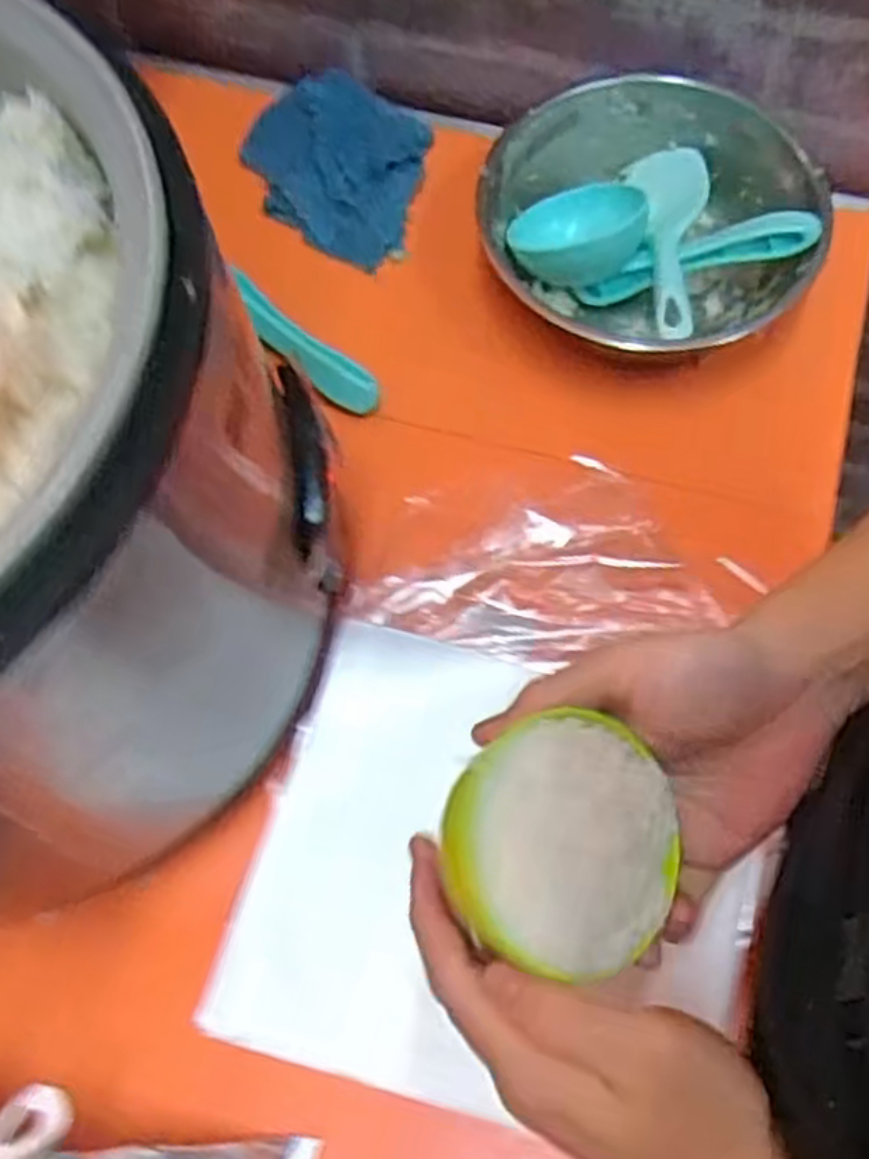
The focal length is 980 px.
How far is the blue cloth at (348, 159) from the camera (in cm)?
74.6
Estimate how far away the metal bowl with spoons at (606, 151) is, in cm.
69.0
